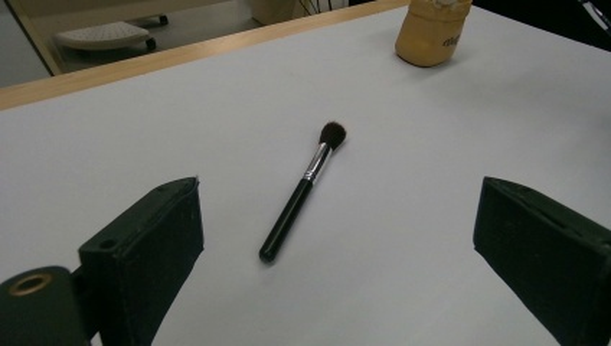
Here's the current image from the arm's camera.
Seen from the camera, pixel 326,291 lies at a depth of 20.1 cm.
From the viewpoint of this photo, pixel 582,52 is 46.5 cm away.
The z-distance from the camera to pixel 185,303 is 19.3 cm.
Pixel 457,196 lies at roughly 26.1 cm from the camera.
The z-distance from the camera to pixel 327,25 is 55.5 cm.
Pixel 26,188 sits 25.3 cm from the camera.
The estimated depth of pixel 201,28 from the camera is 194.4 cm.
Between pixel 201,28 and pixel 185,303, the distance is 209.2 cm.
